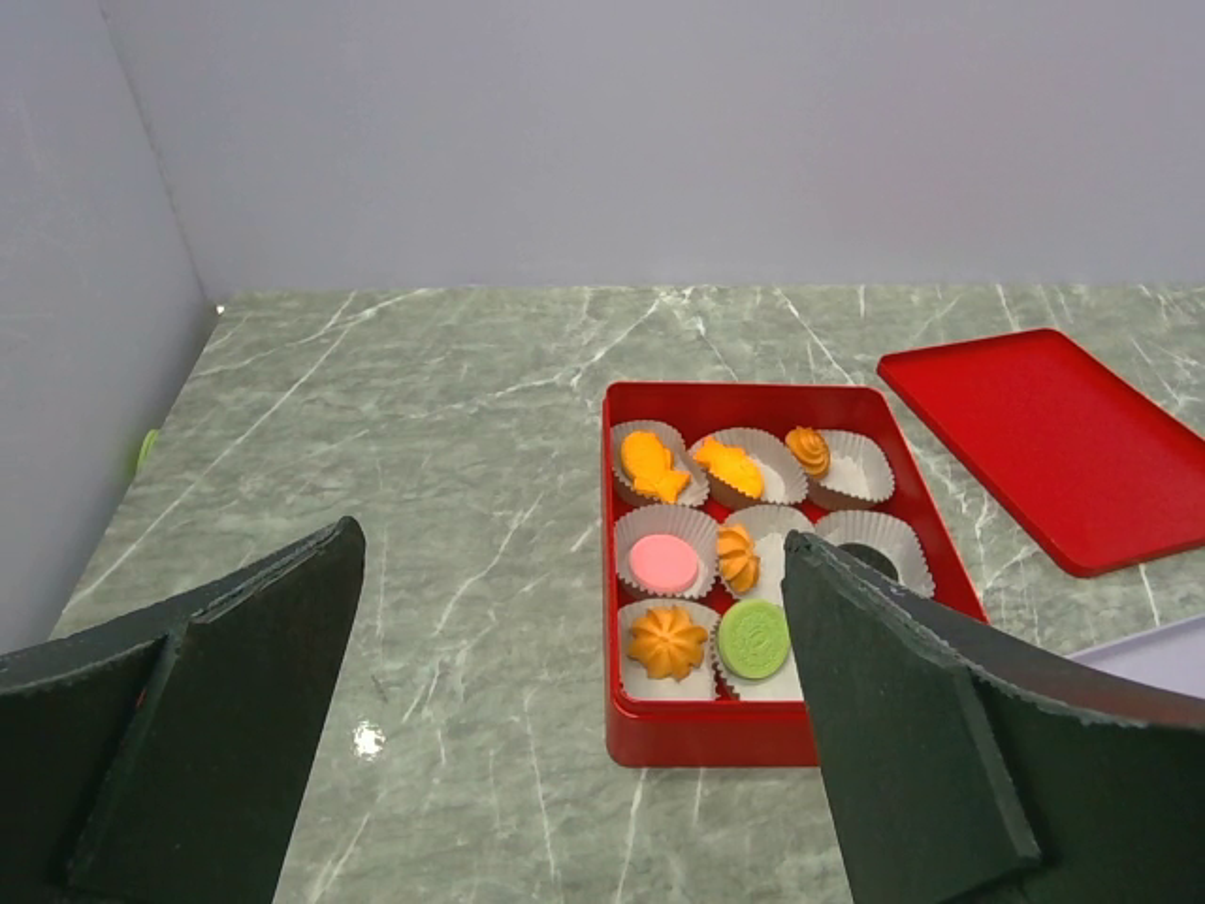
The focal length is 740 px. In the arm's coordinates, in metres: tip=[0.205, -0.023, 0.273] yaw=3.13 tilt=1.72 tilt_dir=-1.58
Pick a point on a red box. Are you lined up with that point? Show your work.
Red box: at (650, 733)
Where the gripper would land if it went straight down: below the picture
Offset right in the picture ≈ 0.041 m
Offset up in the picture ≈ 0.077 m
Picture right, in the arm's axes = (cos(yaw), sin(yaw)) = (cos(3.13), sin(3.13)) = (-1.000, 0.012)
Picture up, in the arm's axes = (-sin(yaw), cos(yaw)) = (-0.012, -1.000)
Move = offset right × picture right + offset up × picture up = 0.041 × (-1.000, 0.012) + 0.077 × (-0.012, -1.000) = (-0.042, -0.077) m
Goal = tip + move = (0.205, -0.023) + (-0.042, -0.077) = (0.163, -0.100) m
Distance to move = √((-0.042)² + (-0.077)²) = 0.088 m
Lined up (within 0.02 m)? 0.088 ≥ 0.02, so no
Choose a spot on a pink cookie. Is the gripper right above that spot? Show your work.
Pink cookie: at (663, 560)
Where the gripper would land if it went straight down: below the picture
Offset right in the picture ≈ 0.057 m
Offset up in the picture ≈ 0.209 m
Picture right, in the arm's axes = (cos(yaw), sin(yaw)) = (cos(3.13), sin(3.13)) = (-1.000, 0.012)
Picture up, in the arm's axes = (-sin(yaw), cos(yaw)) = (-0.012, -1.000)
Move = offset right × picture right + offset up × picture up = 0.057 × (-1.000, 0.012) + 0.209 × (-0.012, -1.000) = (-0.060, -0.208) m
Goal = tip + move = (0.205, -0.023) + (-0.060, -0.208) = (0.145, -0.231) m
Distance to move = √((-0.060)² + (-0.208)²) = 0.216 m
Lined up (within 0.02 m)? 0.216 ≥ 0.02, so no
